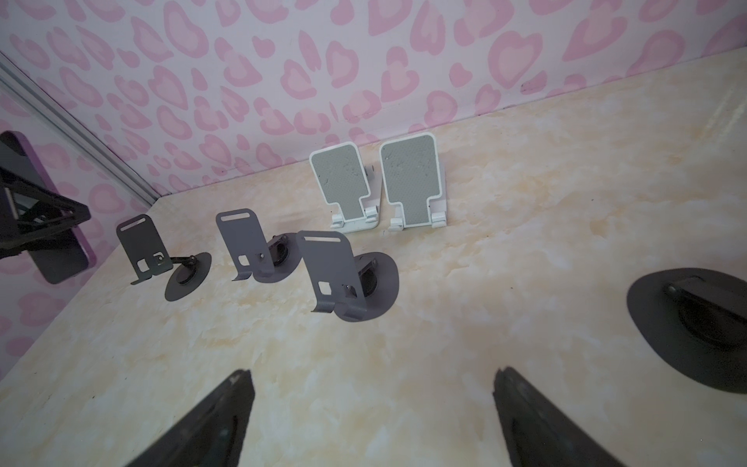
side offset from the gripper to the dark grey phone stand @ 356,283 (cm; positive means right) = -1.1
the dark grey phone stand @ 356,283 axial distance ahead of gripper (cm) = 13.2
